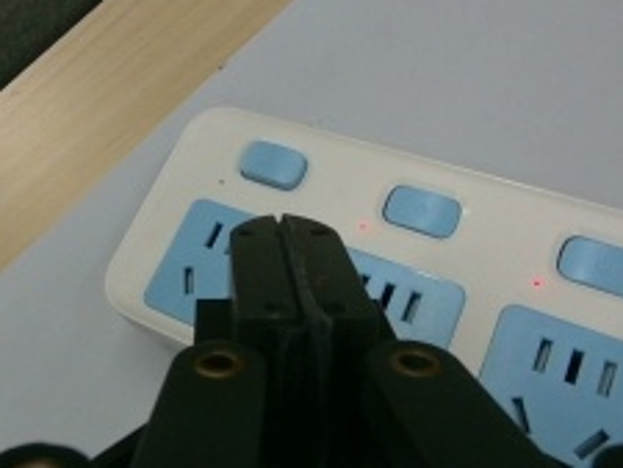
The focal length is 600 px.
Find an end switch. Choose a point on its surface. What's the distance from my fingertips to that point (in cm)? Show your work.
Where the fingertips would meet: at (281, 264), depth: about 11.4 cm
End switch: at (272, 164), depth: about 16.8 cm
Forward = object depth - fingertip depth = 16.8 - 11.4 = 5.4 cm
Right of the fingertips: about 0.2 cm
Down from the fingertips: about -2.4 cm
Total distance = sqrt(forward^2 + right^2 + down^2) = sqrt(5.4^2 + 0.2^2 + (-2.4)^2) = 5.9 cm
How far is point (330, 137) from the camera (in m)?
0.17
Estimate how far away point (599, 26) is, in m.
0.20
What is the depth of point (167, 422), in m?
0.06
